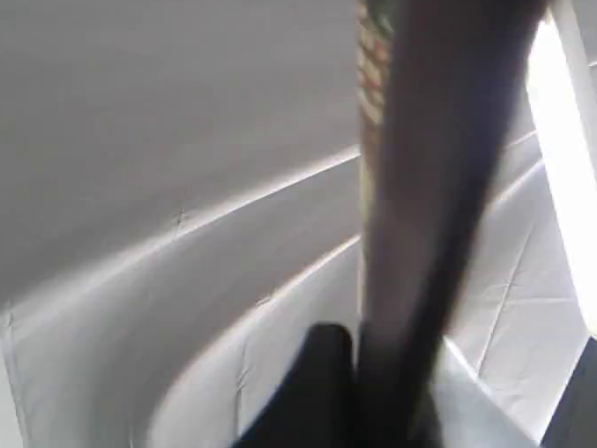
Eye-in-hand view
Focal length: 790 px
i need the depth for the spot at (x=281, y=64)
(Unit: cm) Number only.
112.5
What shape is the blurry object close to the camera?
It is long and flat-sided, like a tall strip or the side of a box.
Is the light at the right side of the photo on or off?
It is on and glowing bright white.
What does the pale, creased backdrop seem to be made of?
It looks like a thin sheet of fabric or plastic.
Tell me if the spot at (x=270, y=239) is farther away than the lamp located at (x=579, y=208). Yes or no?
yes
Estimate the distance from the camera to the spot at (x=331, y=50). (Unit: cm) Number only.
113.1
